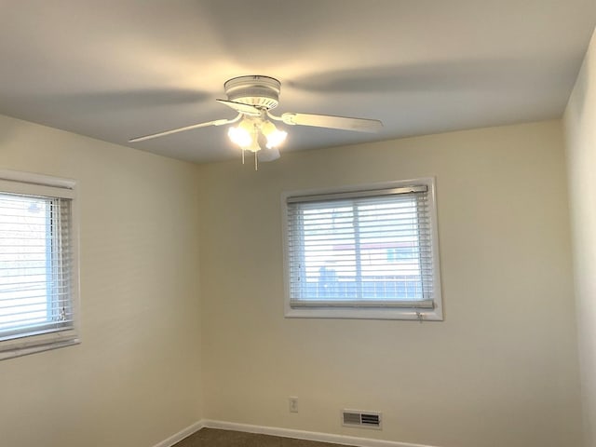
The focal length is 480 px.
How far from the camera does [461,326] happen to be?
3.36 meters

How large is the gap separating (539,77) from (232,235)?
2611mm

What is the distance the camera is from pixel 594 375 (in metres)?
2.43

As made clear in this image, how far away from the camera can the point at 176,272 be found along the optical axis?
156 inches

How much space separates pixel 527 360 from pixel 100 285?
113 inches

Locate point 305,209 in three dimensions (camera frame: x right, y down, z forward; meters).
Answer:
(0.06, -0.12, 3.89)

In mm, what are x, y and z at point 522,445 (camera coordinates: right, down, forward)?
(1477, 1459, 3174)

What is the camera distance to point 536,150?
3.22m

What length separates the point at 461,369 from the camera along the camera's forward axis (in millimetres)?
3348

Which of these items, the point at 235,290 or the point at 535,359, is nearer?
the point at 535,359

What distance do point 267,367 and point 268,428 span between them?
1.59ft

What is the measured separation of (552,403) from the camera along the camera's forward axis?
123 inches

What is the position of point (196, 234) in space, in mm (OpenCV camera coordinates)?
(-893, 94, 4230)

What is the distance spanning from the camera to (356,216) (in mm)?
3709

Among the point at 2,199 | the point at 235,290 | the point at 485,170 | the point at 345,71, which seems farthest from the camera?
the point at 235,290

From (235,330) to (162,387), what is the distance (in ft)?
2.37

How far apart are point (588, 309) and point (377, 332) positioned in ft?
4.75

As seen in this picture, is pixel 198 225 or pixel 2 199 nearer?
pixel 2 199

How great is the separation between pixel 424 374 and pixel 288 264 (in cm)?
132

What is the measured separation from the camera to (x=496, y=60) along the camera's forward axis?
7.02 ft

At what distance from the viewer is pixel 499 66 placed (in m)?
2.21

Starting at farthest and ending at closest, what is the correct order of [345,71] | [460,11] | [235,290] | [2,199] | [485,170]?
1. [235,290]
2. [485,170]
3. [2,199]
4. [345,71]
5. [460,11]

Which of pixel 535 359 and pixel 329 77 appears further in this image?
pixel 535 359
